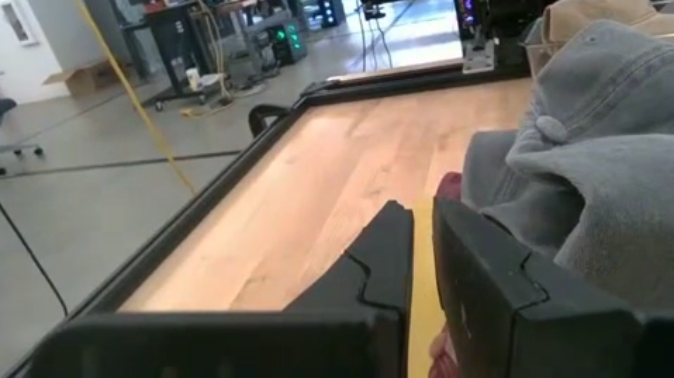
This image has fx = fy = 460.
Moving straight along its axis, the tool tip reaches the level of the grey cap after 3 cm.
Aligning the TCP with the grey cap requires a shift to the right.
